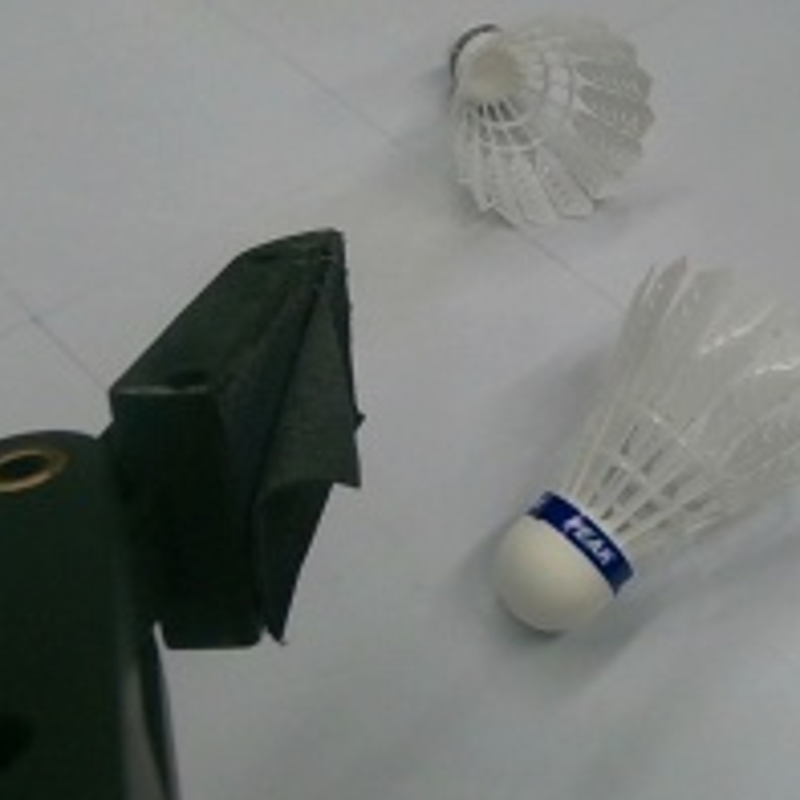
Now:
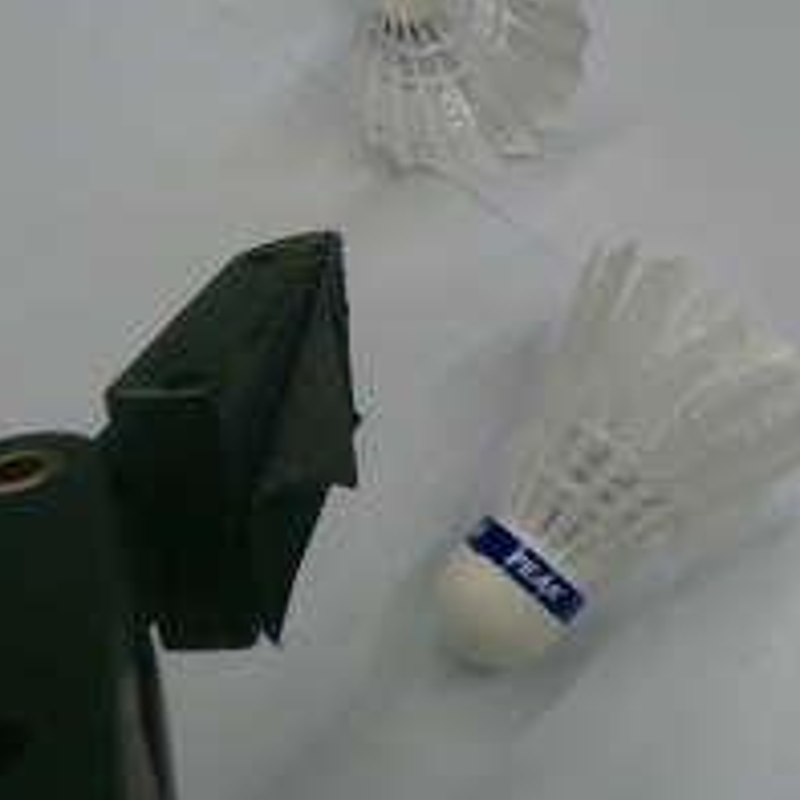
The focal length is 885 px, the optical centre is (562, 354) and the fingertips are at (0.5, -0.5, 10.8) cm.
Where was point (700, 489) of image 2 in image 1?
[738, 470]
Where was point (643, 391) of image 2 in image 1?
[691, 380]
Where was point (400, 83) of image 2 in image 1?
[479, 146]
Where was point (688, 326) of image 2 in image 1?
[731, 325]
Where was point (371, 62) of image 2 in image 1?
[454, 132]
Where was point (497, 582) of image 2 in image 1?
[556, 546]
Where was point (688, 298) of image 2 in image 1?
[731, 301]
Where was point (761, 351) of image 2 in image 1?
[794, 346]
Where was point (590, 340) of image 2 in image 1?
[645, 339]
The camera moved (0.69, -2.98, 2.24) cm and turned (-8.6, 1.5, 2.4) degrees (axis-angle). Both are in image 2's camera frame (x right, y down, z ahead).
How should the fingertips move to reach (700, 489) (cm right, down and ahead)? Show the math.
In image 1: (738, 470)
Lens distortion: small
With the camera's turn undone = (738, 470) rotated by (8.6, -1.5, -2.4) degrees = (715, 329)
Parallax in y = 329 - 489 = -160 px
Pixels from centre = 329 - 354 = -25 px
Depth = (focal length * move down - pixels from centre * move ahead) / parallax = (885 * (-2.98) - (-25) * 2.24) / (-160) = (-2637.3 - (-56)) / (-160) = -2581.3 / (-160) = 16.1 cm
Right of the camera = (x - centre x) * depth / focal length = (700 - 562) * 16.1 / 885 = 2.5 cm
Down from the camera = (y - centre y) * depth / focal length = (489 - 354) * 16.1 / 885 = 2.5 cm
From the fingertips = (right, down, depth) - fingertips = (2.5, 2.5, 16.1) - (0.5, -0.5, 10.8) = (2.0, 3.0, 5.3) cm
Between the fingers? no
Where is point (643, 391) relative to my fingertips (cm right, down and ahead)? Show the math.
In image 1: (691, 380)
Lens distortion: small
With the camera's turn undone = (691, 380) rotated by (8.6, -1.5, -2.4) degrees = (666, 242)
Parallax in y = 242 - 391 = -149 px
Pixels from centre = 242 - 354 = -112 px
Depth = (focal length * move down - pixels from centre * move ahead) / parallax = (885 * (-2.98) - (-112) * 2.24) / (-149) = (-2637.3 - (-250.88)) / (-149) = -2386.42 / (-149) = 16.0 cm
Right of the camera = (x - centre x) * depth / focal length = (643 - 562) * 16.0 / 885 = 1.5 cm
Down from the camera = (y - centre y) * depth / focal length = (391 - 354) * 16.0 / 885 = 0.7 cm
From the fingertips = (right, down, depth) - fingertips = (1.5, 0.7, 16.0) - (0.5, -0.5, 10.8) = (1.0, 1.2, 5.2) cm
Between the fingers? no
